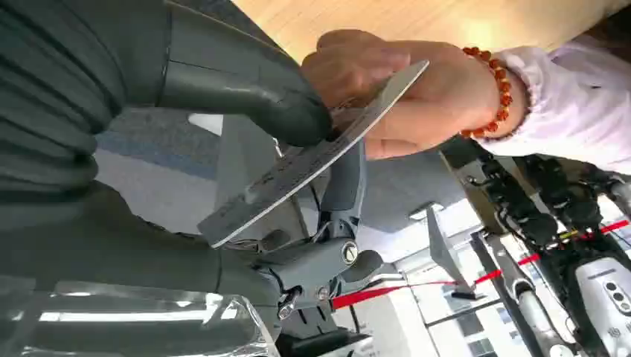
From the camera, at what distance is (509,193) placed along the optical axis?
163.2cm

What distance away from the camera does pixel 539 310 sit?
1.424 m

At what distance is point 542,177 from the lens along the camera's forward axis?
157.7 centimetres

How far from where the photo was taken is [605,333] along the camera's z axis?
4.145 feet

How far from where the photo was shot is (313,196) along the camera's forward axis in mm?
2367

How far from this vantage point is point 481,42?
436 mm

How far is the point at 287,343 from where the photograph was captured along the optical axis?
32.46 inches
